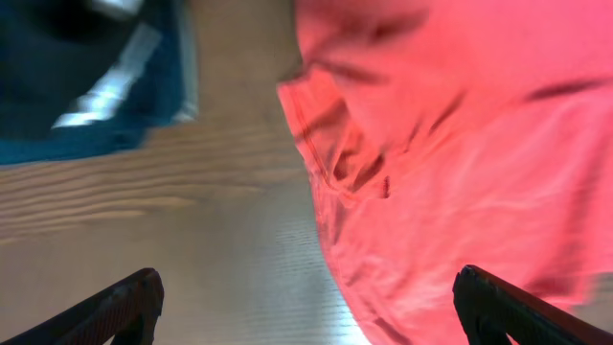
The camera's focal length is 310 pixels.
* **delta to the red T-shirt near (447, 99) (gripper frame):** 0.133 metres to the right; 0.005 metres up; 0.227 metres forward
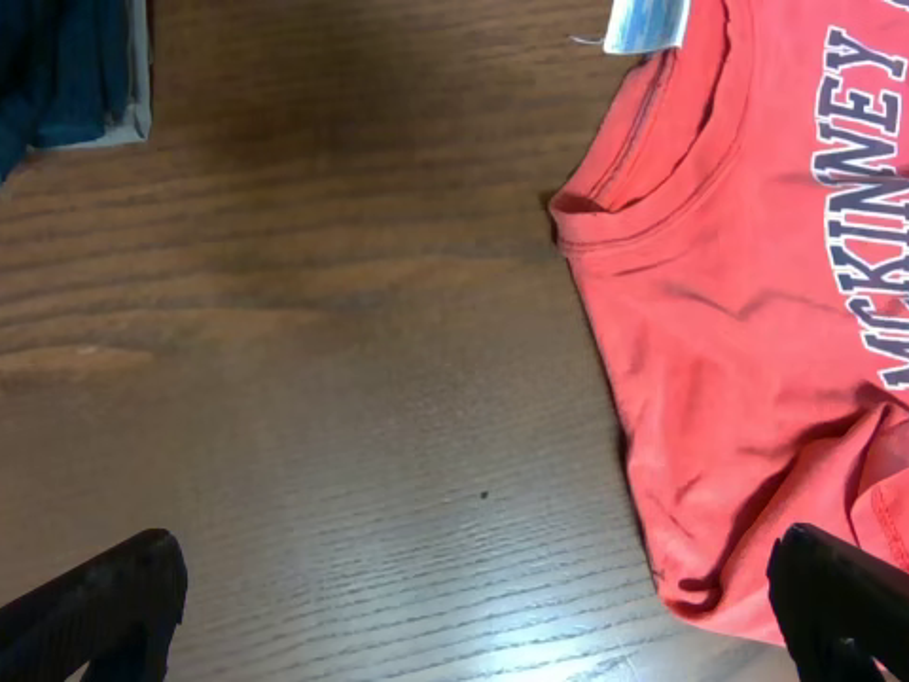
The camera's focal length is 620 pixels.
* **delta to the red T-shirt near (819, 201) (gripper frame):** 0.161 metres to the right; 0.004 metres up; 0.218 metres forward
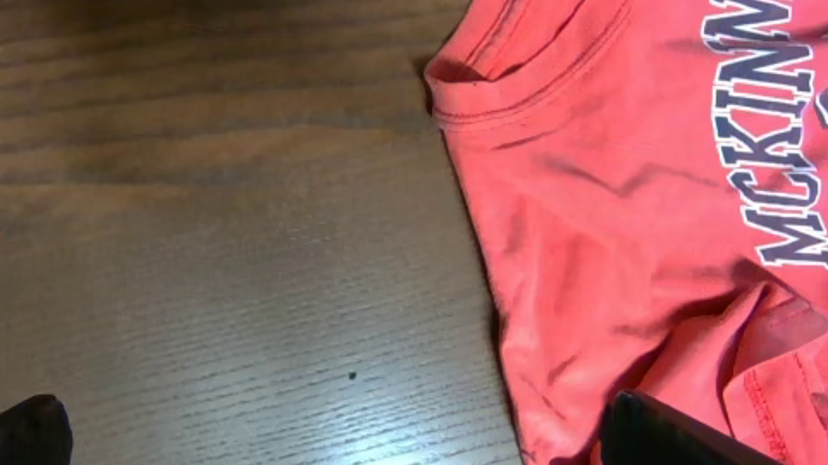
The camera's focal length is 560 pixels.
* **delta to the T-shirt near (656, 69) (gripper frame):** 0.142 metres to the right; 0.025 metres up; 0.181 metres forward
